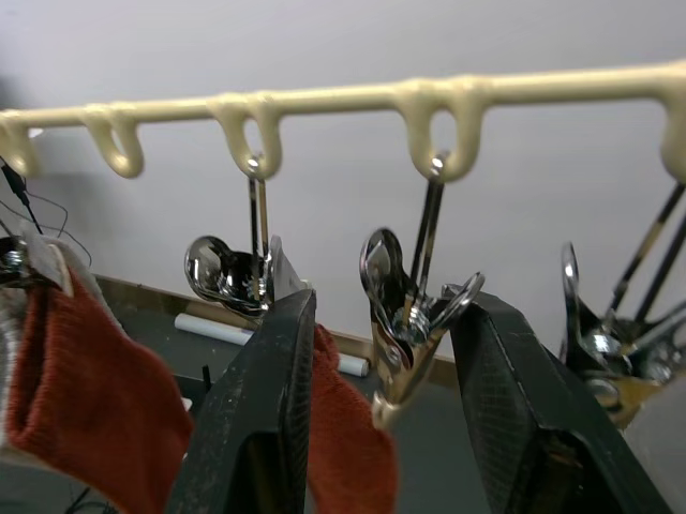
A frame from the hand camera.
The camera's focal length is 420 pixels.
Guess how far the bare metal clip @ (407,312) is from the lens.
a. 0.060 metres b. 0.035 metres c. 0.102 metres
c.
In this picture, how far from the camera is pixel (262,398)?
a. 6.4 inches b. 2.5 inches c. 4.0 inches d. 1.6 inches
b.
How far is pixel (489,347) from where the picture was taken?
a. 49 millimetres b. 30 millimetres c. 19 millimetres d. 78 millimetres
d.
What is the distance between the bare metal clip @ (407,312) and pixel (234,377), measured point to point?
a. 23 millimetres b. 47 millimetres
b.
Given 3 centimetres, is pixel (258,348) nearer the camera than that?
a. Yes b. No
b.
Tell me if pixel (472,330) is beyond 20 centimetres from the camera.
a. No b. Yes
a.
